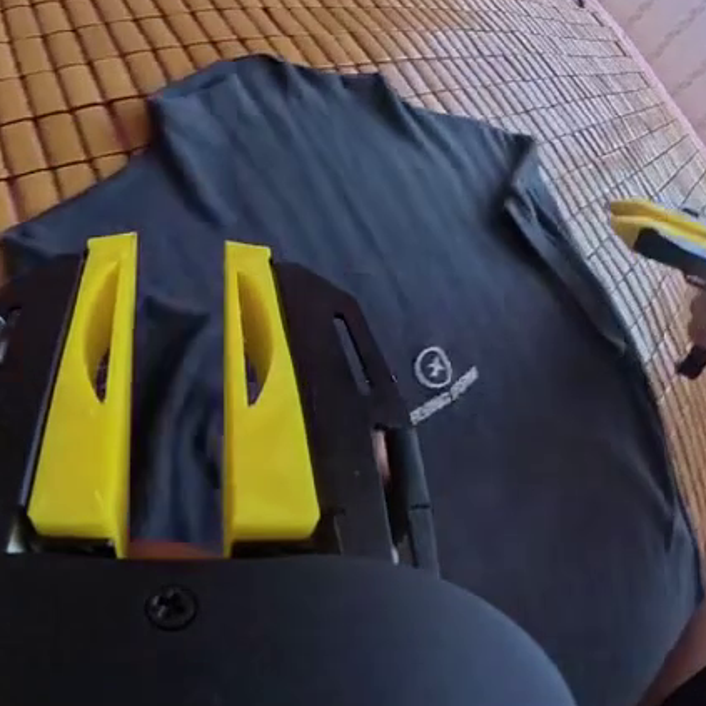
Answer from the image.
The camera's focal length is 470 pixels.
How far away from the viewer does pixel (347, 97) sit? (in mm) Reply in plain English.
Along the camera's viewing axis, pixel (347, 97) is 334 mm out.
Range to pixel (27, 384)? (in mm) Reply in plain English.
The distance between the lens and pixel (27, 384) is 68 mm.
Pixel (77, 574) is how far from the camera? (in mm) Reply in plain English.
The scene depth at pixel (77, 574) is 49 mm.
